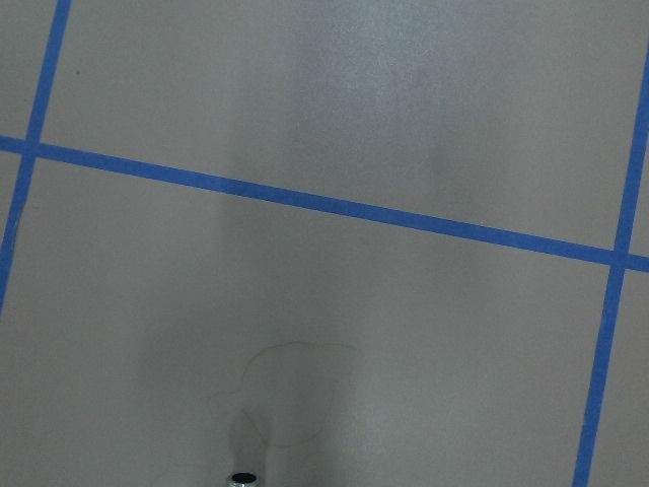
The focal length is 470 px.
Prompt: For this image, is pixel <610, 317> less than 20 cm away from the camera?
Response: No

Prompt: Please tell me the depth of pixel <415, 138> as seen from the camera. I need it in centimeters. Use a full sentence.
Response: Looking through the camera, pixel <415, 138> is about 31.4 cm away.

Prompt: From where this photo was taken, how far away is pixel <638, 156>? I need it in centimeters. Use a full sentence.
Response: The z-distance from the camera to pixel <638, 156> is 31.2 cm.

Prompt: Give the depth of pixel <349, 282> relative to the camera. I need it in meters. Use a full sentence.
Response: Pixel <349, 282> lies at roughly 0.312 m from the camera.

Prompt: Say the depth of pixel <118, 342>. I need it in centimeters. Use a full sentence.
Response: In this image, the depth of pixel <118, 342> is roughly 31.3 cm.

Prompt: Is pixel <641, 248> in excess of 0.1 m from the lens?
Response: Yes

